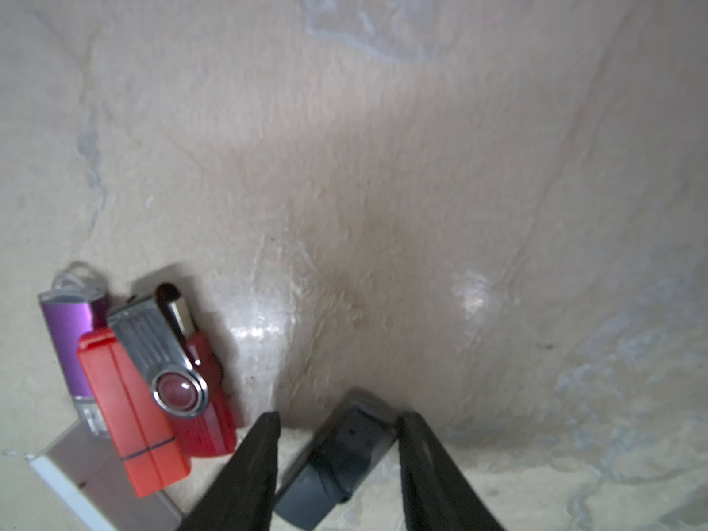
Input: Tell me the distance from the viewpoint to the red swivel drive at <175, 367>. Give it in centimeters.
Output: 8.5 cm
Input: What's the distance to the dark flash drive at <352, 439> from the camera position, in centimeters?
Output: 9.0 cm
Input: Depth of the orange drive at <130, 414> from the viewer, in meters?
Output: 0.089 m
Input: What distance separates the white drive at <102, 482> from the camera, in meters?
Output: 0.098 m
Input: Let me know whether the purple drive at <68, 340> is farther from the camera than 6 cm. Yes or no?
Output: Yes
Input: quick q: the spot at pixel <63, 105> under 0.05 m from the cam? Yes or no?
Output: No
